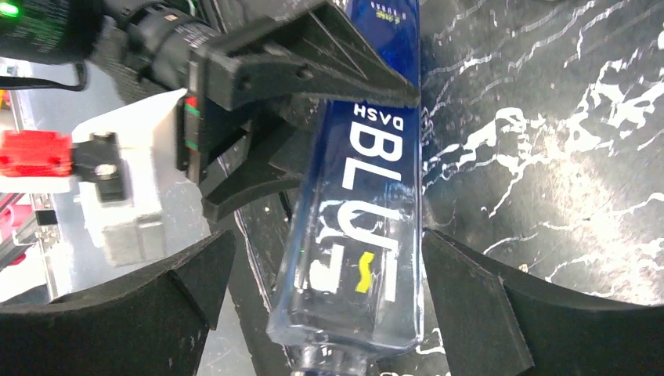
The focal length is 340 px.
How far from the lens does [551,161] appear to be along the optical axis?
0.872 feet

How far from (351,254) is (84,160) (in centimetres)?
11.0

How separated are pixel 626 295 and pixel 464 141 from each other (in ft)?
0.535

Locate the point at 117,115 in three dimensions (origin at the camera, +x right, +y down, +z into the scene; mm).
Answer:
(-92, -32, 143)

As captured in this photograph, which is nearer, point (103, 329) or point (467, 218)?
point (103, 329)

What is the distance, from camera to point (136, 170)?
0.137 metres

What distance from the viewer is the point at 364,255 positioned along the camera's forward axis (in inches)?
5.75

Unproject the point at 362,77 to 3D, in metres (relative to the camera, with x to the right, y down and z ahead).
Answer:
(0.017, -0.062, 0.186)

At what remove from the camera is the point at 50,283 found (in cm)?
65.2

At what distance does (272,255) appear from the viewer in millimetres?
400

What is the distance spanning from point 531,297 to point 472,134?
0.246 metres

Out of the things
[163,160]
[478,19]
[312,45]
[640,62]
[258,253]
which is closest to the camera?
[163,160]

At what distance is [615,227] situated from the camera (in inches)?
9.72

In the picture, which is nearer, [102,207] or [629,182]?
[102,207]

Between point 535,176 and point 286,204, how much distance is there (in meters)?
0.253

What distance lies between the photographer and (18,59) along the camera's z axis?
152mm

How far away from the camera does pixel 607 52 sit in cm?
25.0

